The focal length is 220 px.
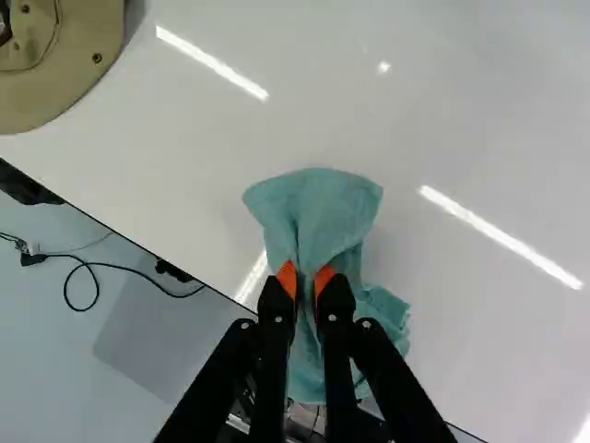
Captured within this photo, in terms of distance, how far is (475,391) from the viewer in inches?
9.54

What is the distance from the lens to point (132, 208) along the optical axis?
0.833 ft

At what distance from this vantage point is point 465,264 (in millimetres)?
247

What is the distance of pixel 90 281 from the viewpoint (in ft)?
3.358

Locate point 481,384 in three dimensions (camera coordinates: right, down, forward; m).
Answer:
(0.203, 0.177, 0.242)

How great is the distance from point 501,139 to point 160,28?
1.397 ft

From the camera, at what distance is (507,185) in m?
0.249

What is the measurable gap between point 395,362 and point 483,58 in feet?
1.146

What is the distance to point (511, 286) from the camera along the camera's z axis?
0.245m

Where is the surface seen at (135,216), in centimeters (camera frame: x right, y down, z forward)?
(-19.4, -1.4, 25.4)

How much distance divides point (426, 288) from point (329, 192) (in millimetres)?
173

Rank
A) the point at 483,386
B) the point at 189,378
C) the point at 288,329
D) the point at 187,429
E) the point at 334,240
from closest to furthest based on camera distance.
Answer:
the point at 187,429, the point at 288,329, the point at 334,240, the point at 483,386, the point at 189,378

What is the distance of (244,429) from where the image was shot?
44.2 centimetres

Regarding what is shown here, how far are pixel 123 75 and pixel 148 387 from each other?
1.304 metres

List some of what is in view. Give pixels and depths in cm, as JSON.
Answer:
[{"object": "green towel", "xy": [317, 208], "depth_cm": 16.2}]

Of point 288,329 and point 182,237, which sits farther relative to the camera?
point 182,237

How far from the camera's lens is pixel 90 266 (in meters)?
1.025

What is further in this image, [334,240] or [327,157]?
[327,157]
